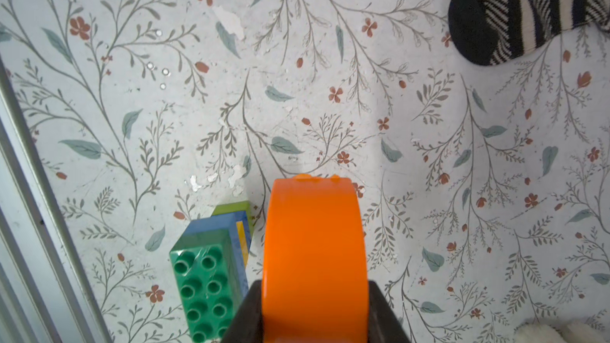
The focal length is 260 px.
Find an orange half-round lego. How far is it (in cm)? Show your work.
Location: (315, 280)
Opposite edges: (263, 270), (366, 268)
Span in pixels = √((366 - 263)² + (270 - 268)²) = 103 px
Actual span ≈ 3.0 cm
Depth = focal length · actual span / span in pixels = 260 · 3.0 / 103 = 7.6 cm
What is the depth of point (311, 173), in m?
0.259
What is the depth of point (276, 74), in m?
0.236
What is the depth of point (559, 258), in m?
0.315
